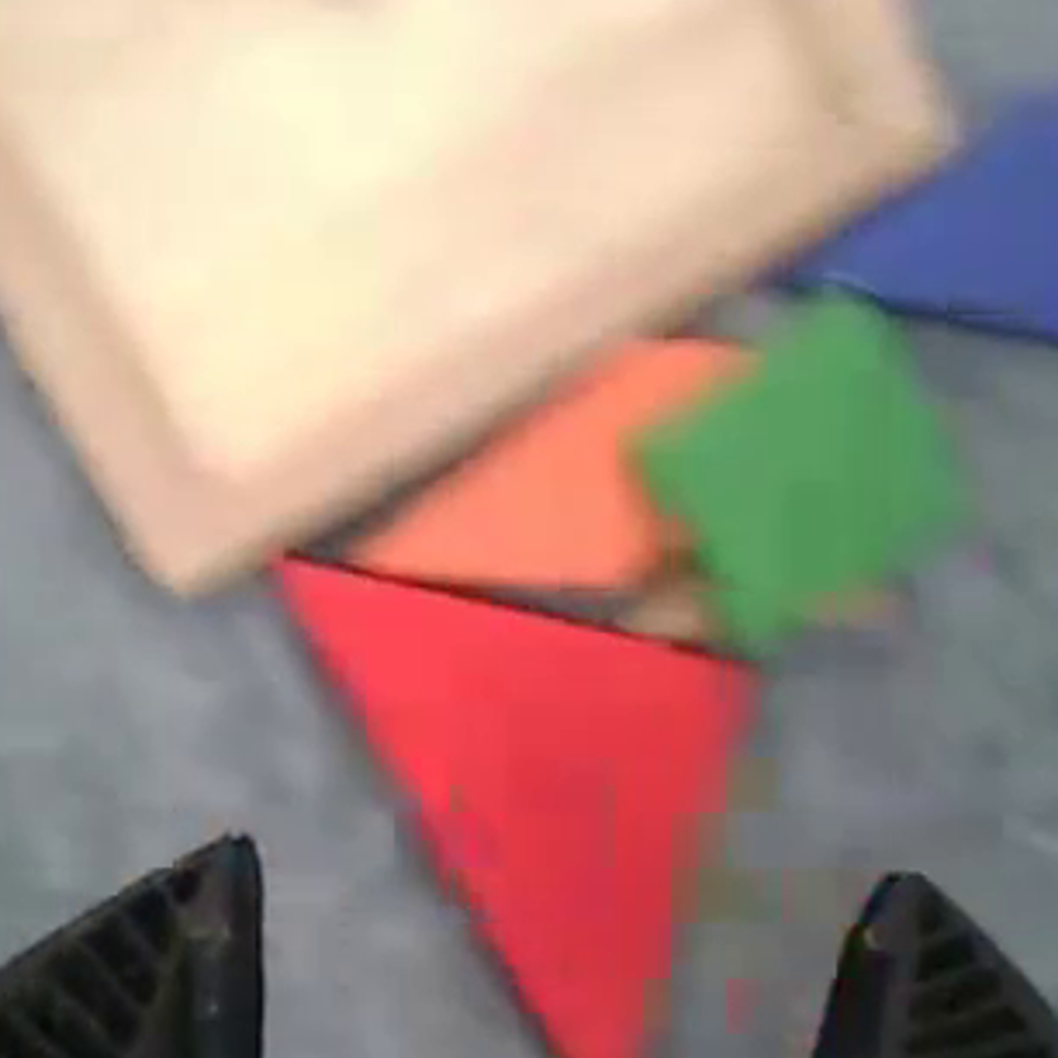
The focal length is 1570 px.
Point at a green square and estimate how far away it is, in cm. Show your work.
Pixel: (810, 482)
Opposite edges: (689, 534), (926, 397)
Apparent span = sqrt((926 - 689)**2 + (534 - 397)**2) = 274 px
Physical span ~ 3.7 cm
Distance = focal length * physical span / apparent span = 1570 * 3.7 / 274 = 21.2 cm
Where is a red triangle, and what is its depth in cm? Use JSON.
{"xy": [565, 752], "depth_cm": 21.3}
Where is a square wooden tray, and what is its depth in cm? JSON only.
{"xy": [295, 195], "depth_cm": 20.8}
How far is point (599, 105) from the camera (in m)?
0.211
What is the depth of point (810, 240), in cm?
21.8
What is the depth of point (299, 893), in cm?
21.7
